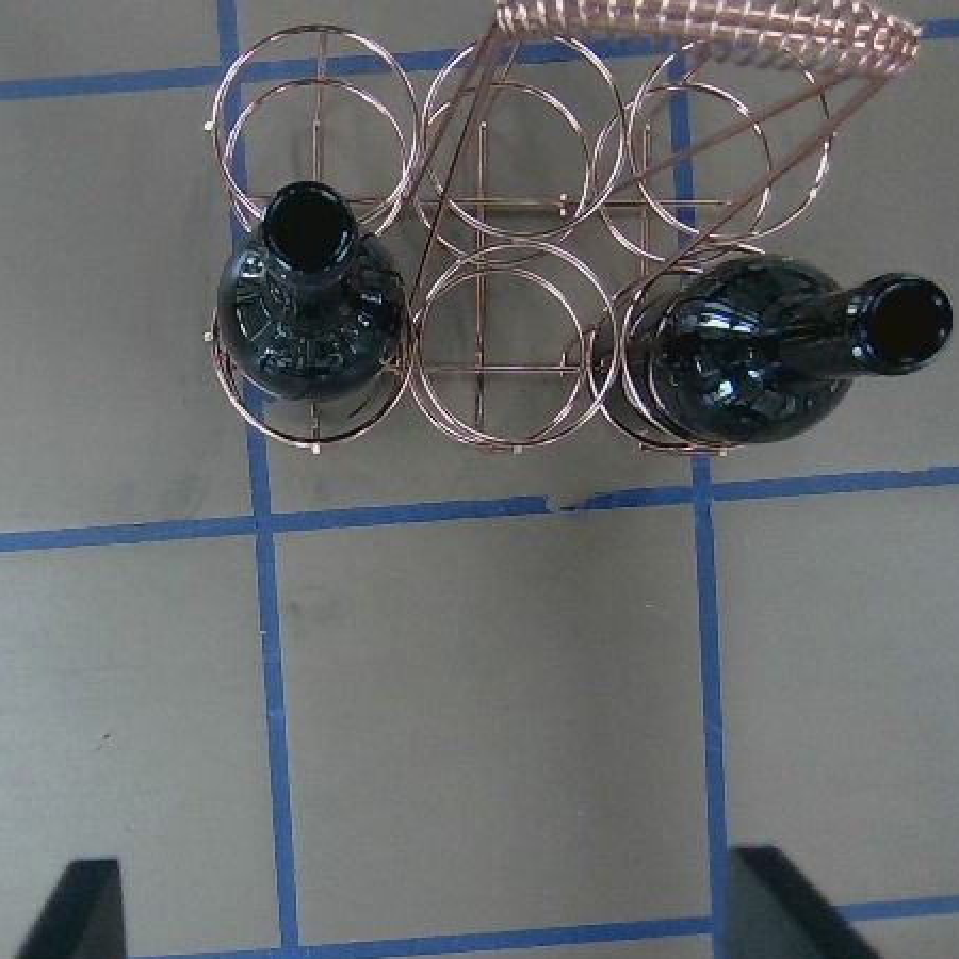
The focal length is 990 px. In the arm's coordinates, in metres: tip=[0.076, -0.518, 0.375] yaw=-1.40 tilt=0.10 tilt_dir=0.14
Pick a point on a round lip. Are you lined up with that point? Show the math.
Round lip: at (318, 192)
Spot straight below the gripper: (367, 625)
Gap right in the picture ≈ -0.017 m
Gap up in the picture ≈ 0.149 m
Picture right, in the arm's axes = (cos(yaw), sin(yaw)) = (cos(-1.40), sin(-1.40)) = (0.170, -0.985)
Picture up, in the arm's axes = (-sin(yaw), cos(yaw)) = (0.985, 0.170)
Move = gap right · picture right + gap up · picture up = -0.017 · (0.170, -0.985) + 0.149 · (0.985, 0.170) = (0.144, 0.042) m
New position = tip + move = (0.076, -0.518) + (0.144, 0.042) = (0.220, -0.476) m
Length of the move = √(0.144² + 0.042²) = 0.150 m
Lined up (within 0.02 m)? 0.150 ≥ 0.02, so no
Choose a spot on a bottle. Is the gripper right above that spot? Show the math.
Bottle: at (312, 293)
Spot straight below the gripper: (367, 625)
Gap right in the picture ≈ -0.020 m
Gap up in the picture ≈ 0.127 m
Picture right, in the arm's axes = (cos(yaw), sin(yaw)) = (cos(-1.40), sin(-1.40)) = (0.170, -0.985)
Picture up, in the arm's axes = (-sin(yaw), cos(yaw)) = (0.985, 0.170)
Move = gap right · picture right + gap up · picture up = -0.020 · (0.170, -0.985) + 0.127 · (0.985, 0.170) = (0.122, 0.041) m
New position = tip + move = (0.076, -0.518) + (0.122, 0.041) = (0.198, -0.477) m
Length of the move = √(0.122² + 0.041²) = 0.129 m
Lined up (within 0.02 m)? 0.129 ≥ 0.02, so no
